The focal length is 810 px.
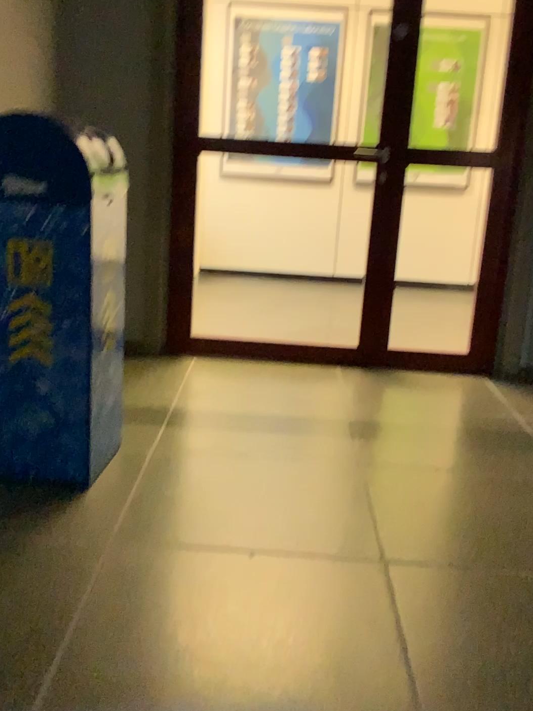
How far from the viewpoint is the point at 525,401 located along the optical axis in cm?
376

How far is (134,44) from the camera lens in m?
3.74

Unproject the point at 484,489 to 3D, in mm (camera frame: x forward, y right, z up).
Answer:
(2699, 725, -446)

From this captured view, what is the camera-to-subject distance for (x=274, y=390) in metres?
3.68

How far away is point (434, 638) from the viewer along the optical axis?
1.83 m

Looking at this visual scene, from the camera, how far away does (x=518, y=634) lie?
6.14 feet

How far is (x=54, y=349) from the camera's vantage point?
2.36 m

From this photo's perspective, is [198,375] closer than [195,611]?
No

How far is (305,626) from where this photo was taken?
1838 mm

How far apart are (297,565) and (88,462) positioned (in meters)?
0.80

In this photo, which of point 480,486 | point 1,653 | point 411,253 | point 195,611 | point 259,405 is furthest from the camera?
point 411,253

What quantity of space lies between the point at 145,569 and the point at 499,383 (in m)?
2.46

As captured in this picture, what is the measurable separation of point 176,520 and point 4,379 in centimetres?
65

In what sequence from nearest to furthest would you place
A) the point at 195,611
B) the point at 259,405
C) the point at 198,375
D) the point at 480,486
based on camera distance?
the point at 195,611 → the point at 480,486 → the point at 259,405 → the point at 198,375

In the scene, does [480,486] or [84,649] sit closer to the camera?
[84,649]

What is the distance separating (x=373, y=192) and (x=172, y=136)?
3.34 feet

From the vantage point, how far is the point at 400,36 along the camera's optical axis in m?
3.77

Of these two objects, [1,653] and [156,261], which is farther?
[156,261]

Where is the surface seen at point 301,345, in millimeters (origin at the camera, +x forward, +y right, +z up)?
(4203, 183, 55)

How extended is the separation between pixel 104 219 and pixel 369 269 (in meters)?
1.89

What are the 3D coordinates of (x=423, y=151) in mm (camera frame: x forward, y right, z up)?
(3943, 771, 1006)

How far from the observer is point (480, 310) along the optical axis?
405 cm

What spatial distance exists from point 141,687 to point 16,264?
48.7 inches
